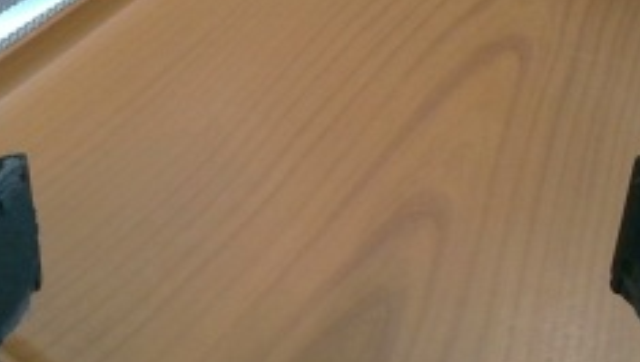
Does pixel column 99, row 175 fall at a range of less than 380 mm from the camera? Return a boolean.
True
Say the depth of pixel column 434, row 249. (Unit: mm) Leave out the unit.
183
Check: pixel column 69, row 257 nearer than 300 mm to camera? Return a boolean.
True
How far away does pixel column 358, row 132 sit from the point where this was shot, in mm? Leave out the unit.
205
